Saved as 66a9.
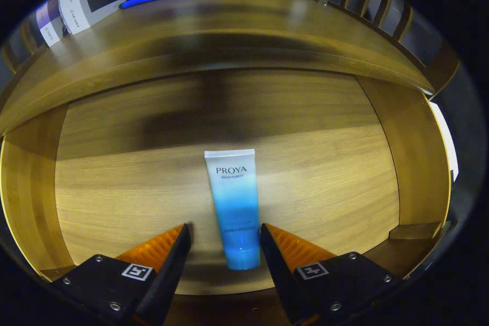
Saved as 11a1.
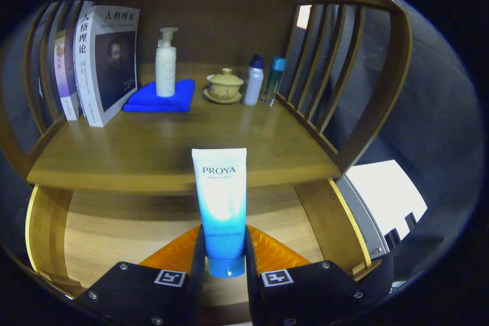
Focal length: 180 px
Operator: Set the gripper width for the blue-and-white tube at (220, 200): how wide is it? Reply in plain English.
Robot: The breadth of the blue-and-white tube at (220, 200) is about 3.4 centimeters.
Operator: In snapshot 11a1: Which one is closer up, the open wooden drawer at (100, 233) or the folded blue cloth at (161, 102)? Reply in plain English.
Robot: Looking at the open wooden drawer at (100, 233) and the folded blue cloth at (161, 102), what sits nearer the lens is the open wooden drawer.
